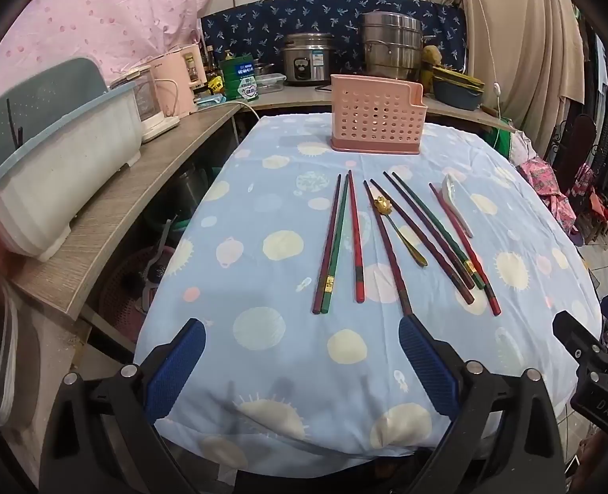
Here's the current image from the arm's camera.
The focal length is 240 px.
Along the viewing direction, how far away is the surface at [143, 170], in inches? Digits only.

14.8

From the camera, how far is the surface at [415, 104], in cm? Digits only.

40.3

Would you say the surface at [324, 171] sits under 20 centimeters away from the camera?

no

